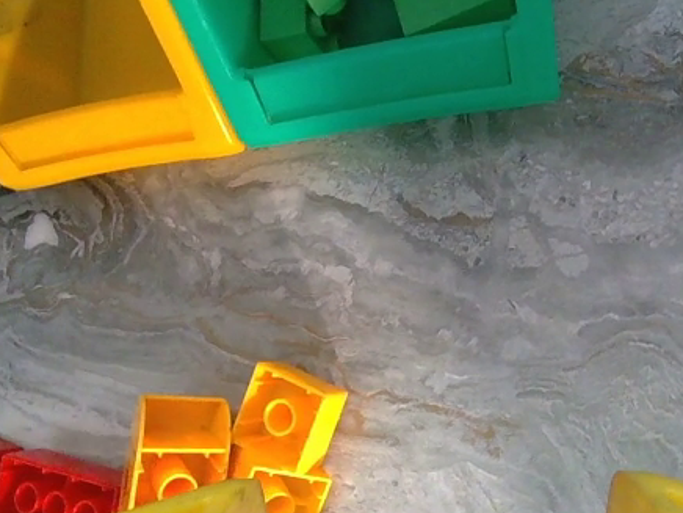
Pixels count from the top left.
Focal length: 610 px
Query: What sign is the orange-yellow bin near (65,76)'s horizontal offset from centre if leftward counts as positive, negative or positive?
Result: positive
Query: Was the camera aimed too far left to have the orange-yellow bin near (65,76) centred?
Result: no
